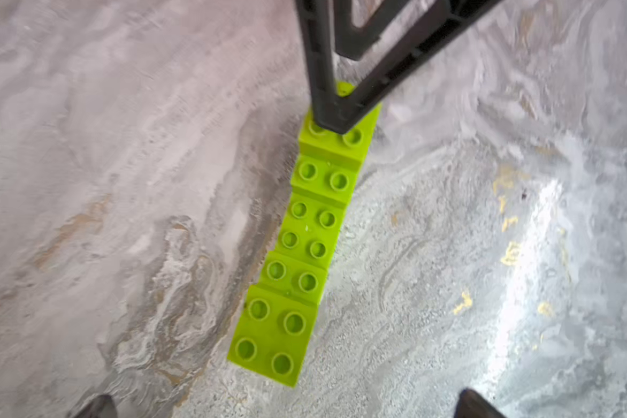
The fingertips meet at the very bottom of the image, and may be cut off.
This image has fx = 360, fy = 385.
Report fingertip-to-square lego brick at pixel (278,320) range.
Answer:
0.064 meters
